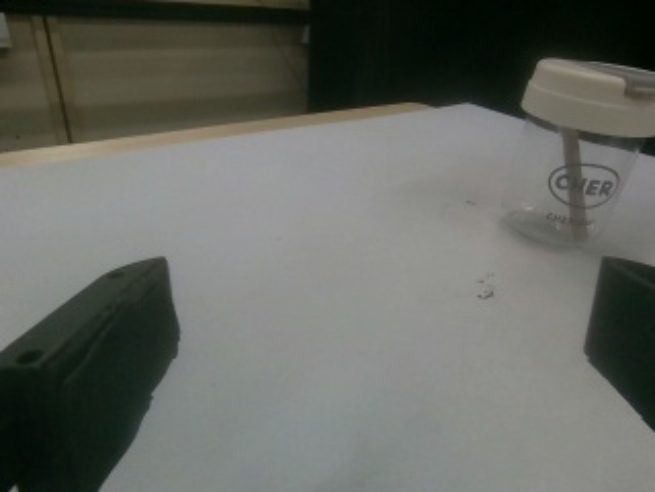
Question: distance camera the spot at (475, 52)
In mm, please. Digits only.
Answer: 981

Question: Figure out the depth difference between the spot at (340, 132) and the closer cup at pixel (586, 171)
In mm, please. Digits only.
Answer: 221

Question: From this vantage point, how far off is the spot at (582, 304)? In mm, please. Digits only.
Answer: 253

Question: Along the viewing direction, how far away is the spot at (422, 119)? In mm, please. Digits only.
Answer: 579

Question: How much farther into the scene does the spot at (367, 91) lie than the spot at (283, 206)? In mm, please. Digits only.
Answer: 1203

